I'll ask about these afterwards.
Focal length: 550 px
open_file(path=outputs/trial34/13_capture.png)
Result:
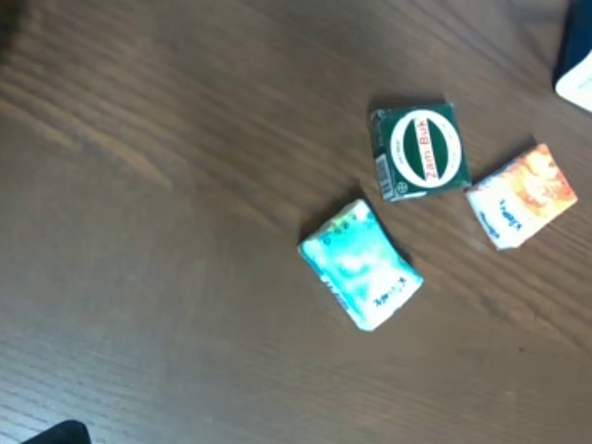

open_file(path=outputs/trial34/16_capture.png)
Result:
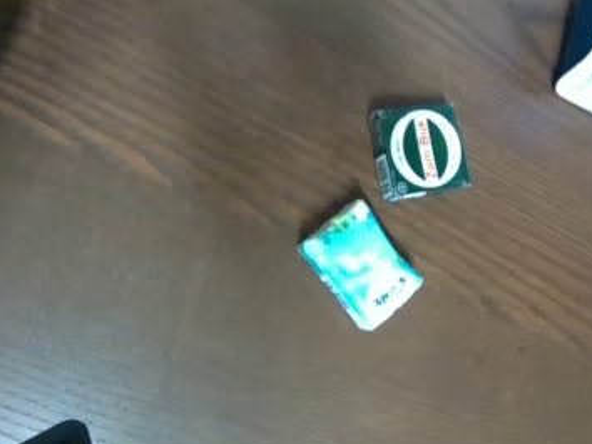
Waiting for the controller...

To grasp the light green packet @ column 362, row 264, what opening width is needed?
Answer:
Probably around 0.053 m.
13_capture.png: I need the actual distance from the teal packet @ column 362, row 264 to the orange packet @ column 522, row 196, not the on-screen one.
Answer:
approx 0.144 m
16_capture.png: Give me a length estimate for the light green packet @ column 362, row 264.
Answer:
around 0.077 m
